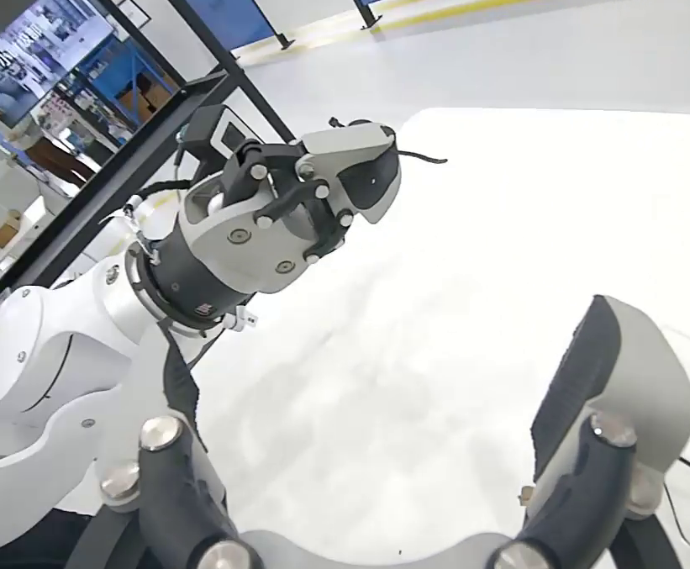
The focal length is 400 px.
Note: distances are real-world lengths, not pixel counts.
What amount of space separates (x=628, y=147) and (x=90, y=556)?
1.448 ft

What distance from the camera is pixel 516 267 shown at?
35.1 centimetres

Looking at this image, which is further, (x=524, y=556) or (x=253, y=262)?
(x=253, y=262)

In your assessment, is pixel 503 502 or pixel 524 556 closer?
pixel 524 556

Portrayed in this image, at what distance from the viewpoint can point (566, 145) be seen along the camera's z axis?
385 mm

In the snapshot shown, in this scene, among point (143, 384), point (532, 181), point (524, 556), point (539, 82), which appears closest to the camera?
point (524, 556)

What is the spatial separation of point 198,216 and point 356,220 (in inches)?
12.54

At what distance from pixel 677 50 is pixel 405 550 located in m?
1.298

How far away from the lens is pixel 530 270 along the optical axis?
0.340 m

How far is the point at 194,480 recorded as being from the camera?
74 millimetres

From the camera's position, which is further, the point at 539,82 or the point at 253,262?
the point at 539,82

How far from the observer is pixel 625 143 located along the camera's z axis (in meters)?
0.344

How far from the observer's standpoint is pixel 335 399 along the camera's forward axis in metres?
0.374

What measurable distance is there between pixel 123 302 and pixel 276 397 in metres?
0.202

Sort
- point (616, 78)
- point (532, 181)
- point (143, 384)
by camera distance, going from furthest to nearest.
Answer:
1. point (616, 78)
2. point (532, 181)
3. point (143, 384)

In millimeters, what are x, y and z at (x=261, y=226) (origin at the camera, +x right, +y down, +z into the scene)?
(-44, -32, 221)

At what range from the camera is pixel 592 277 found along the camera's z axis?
30.3 centimetres

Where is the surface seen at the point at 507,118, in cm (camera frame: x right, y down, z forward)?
(19.3, -20.1, 45.8)

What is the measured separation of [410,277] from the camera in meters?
0.418

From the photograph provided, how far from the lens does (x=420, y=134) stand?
54.8 cm

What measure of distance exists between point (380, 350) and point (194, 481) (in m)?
0.315

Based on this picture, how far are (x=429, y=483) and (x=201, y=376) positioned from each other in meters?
0.297

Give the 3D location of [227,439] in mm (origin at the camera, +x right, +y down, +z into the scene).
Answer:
(-111, 144, 406)
